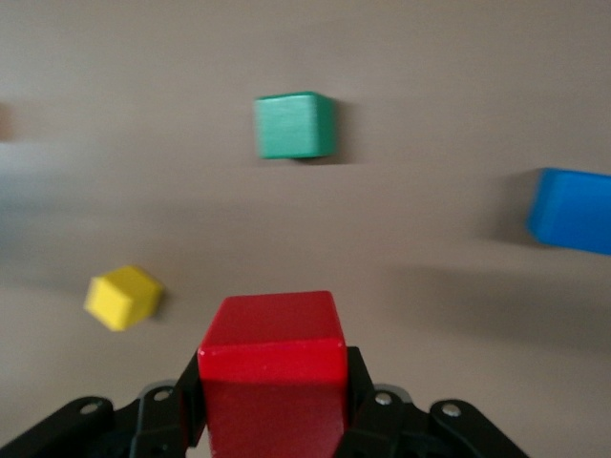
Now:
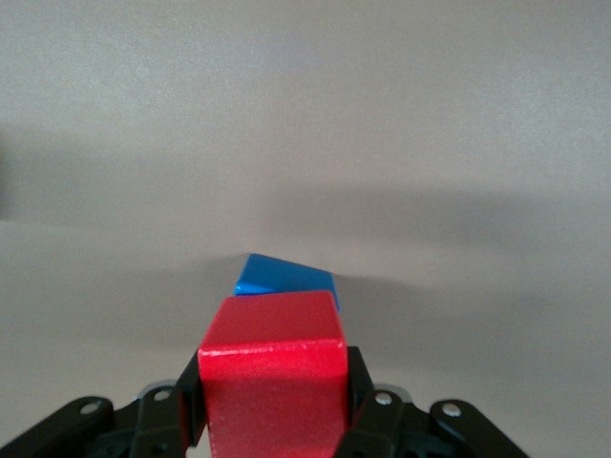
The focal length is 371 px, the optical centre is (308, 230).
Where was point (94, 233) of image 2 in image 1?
[420, 164]
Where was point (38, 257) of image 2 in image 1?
[380, 186]
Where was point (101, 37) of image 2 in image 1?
[432, 28]
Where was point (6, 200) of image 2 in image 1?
[361, 149]
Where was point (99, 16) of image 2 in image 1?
[432, 14]
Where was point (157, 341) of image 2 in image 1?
[463, 242]
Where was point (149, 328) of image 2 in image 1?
[457, 233]
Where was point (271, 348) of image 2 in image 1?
moved
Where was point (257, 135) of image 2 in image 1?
[552, 74]
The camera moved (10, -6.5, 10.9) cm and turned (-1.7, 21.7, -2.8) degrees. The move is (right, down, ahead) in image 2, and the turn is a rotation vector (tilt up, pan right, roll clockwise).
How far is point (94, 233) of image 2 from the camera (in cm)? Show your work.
Same point in image 1: (420, 164)
Lens distortion: small
With the camera's turn undone = (420, 164) rotated by (1.7, -21.7, 2.8) degrees = (280, 157)
Parallax in x = 280 − 94 = 186 px
Pixels from centre = 280 − 308 = -28 px
Depth = (focal length × move right − pixels from centre × move ahead) / parallax = (371 × 10 − (-28) × 10.9) / 186 = (3710 − (-305.2)) / 186 = 4015.2 / 186 = 21.6 cm
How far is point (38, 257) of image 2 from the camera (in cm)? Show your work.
Same point in image 1: (380, 186)
Lens distortion: small
With the camera's turn undone = (380, 186) rotated by (1.7, -21.7, 2.8) degrees = (240, 175)
Parallax in x = 240 − 38 = 202 px
Pixels from centre = 240 − 308 = -68 px
Depth = (focal length × move right − pixels from centre × move ahead) / parallax = (371 × 10 − (-68) × 10.9) / 202 = (3710 − (-741.2)) / 202 = 4451.2 / 202 = 22.0 cm
